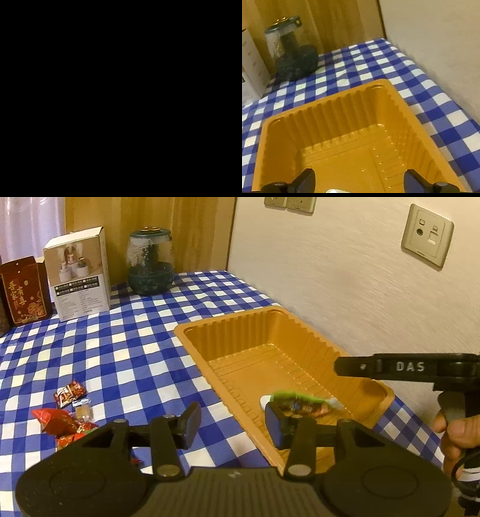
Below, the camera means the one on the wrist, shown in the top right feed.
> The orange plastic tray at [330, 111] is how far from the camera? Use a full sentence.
The camera sees the orange plastic tray at [330, 111] at a depth of 35.3 centimetres.
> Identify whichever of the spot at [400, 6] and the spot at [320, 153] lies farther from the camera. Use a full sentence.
Given the spot at [400, 6] and the spot at [320, 153], the farther one from the lens is the spot at [400, 6].
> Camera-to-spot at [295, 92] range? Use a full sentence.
Along the camera's viewing axis, the spot at [295, 92] is 54.7 centimetres out.
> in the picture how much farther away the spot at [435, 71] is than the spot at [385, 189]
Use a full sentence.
Relative to the camera, the spot at [435, 71] is deeper than the spot at [385, 189] by 16.8 centimetres.
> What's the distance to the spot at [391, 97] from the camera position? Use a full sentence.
The scene depth at the spot at [391, 97] is 31.6 centimetres.
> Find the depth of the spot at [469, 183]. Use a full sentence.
The spot at [469, 183] has a depth from the camera of 23.3 centimetres.
